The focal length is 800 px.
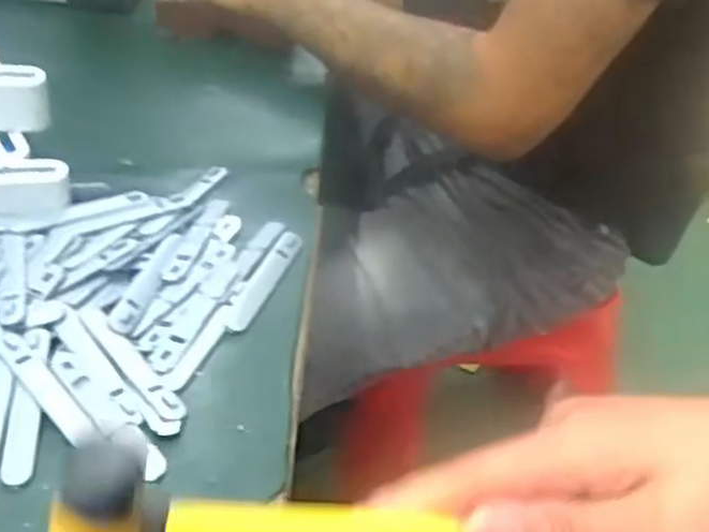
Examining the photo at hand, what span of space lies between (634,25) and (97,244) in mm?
406

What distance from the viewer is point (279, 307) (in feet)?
1.60

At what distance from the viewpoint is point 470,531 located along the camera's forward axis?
263 mm

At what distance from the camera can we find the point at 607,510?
0.841 feet

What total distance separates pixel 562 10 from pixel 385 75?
5.40 inches

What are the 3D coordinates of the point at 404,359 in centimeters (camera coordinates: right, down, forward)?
(5.0, 9.2, 78.8)

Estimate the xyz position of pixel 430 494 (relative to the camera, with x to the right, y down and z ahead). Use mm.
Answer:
(25, 76, 267)

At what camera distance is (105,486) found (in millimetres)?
380

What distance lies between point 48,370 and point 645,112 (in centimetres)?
52.3

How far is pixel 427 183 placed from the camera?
2.783ft

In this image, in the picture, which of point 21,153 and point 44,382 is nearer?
point 44,382

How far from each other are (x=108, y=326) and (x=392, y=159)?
53.9 centimetres

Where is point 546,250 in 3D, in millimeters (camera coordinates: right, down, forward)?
(191, -15, 801)

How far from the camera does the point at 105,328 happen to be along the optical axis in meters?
0.45

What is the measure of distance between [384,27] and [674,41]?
0.23m

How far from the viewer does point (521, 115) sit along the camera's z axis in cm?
61.3

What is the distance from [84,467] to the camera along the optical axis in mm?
386

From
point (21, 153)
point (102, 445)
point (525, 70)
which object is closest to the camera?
point (102, 445)

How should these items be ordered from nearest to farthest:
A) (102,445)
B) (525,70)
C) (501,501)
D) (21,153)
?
(501,501) → (102,445) → (21,153) → (525,70)

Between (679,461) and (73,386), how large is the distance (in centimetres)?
29.8

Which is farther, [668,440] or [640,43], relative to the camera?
[640,43]

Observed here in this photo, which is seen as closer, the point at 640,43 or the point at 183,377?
the point at 183,377

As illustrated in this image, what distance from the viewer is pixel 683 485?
0.25m
